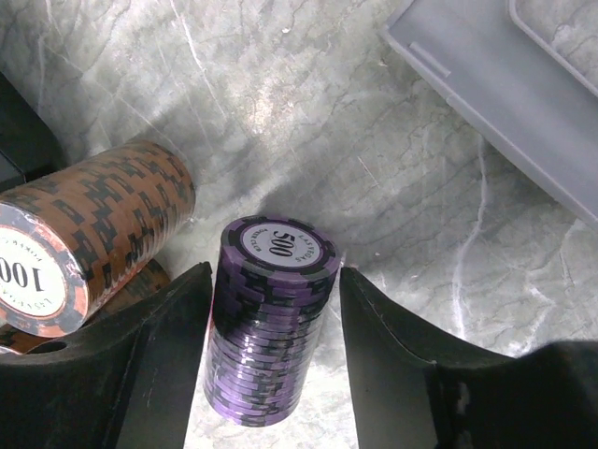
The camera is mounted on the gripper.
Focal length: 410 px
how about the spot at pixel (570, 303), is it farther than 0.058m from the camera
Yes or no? yes
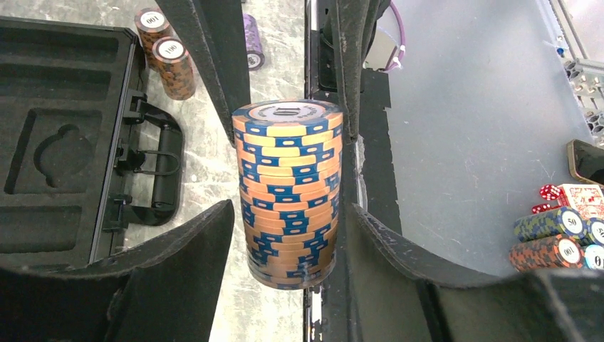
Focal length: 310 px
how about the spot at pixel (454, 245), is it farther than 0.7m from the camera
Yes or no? no
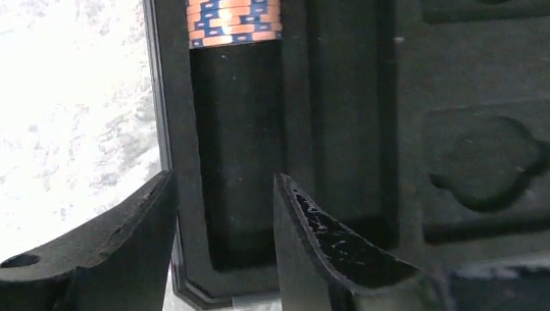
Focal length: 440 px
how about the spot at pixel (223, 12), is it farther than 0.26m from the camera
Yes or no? no
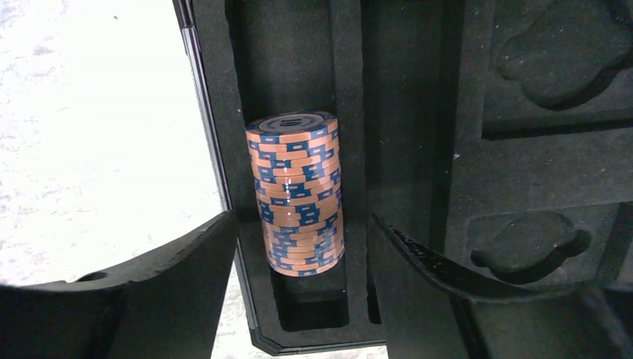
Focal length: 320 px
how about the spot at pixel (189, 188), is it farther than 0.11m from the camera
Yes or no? yes
